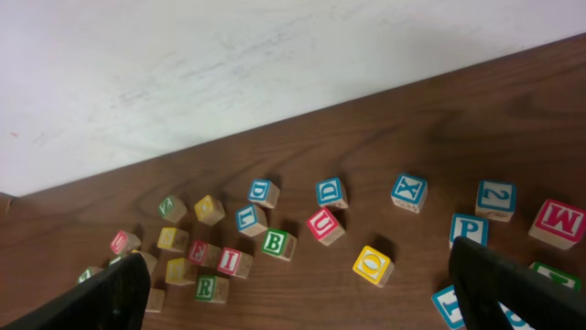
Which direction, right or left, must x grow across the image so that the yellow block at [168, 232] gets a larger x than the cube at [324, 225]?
left
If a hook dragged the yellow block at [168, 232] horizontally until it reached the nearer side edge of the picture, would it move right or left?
left
